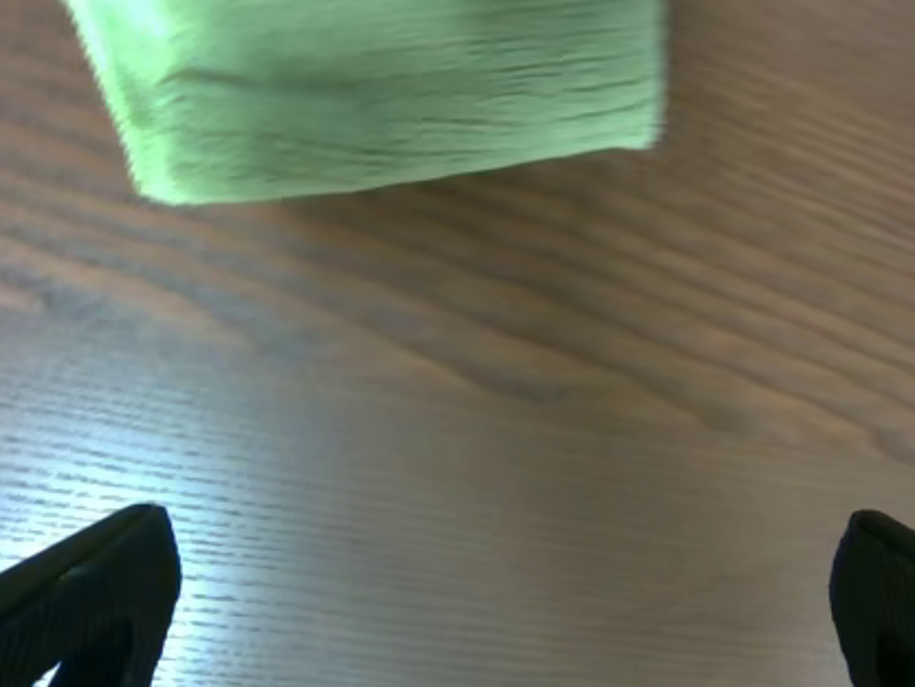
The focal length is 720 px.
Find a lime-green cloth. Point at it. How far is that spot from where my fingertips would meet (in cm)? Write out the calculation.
Where the fingertips would meet: at (490, 544), depth: about 9.5 cm
Lime-green cloth: at (348, 40), depth: about 19.1 cm
Ahead = object depth - fingertip depth = 19.1 - 9.5 = 9.6 cm
Right of the fingertips: about -3.9 cm
Down from the fingertips: about -10.1 cm
Straight-line distance = sqrt(ahead^2 + right^2 + down^2) = sqrt(9.6^2 + (-3.9)^2 + (-10.1)^2) = 14.5 cm
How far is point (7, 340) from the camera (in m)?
0.204
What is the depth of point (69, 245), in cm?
20.6
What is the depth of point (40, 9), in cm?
20.0
